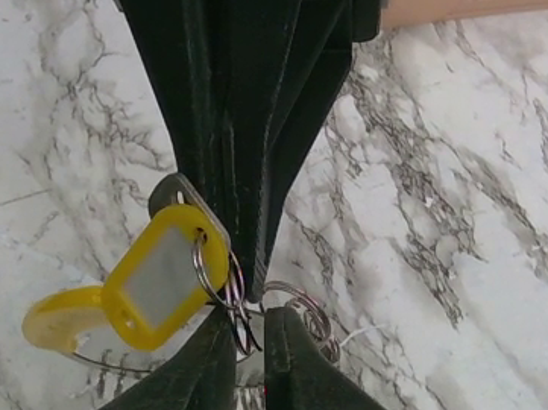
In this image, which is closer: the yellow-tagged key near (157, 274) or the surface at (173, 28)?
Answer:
the surface at (173, 28)
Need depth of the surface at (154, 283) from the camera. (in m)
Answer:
0.142 m
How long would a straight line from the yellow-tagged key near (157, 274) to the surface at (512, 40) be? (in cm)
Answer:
47.1 cm
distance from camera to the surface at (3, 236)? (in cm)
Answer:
34.4 cm
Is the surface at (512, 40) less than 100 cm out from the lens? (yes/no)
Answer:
yes
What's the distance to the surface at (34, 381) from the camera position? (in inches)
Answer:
12.4 in
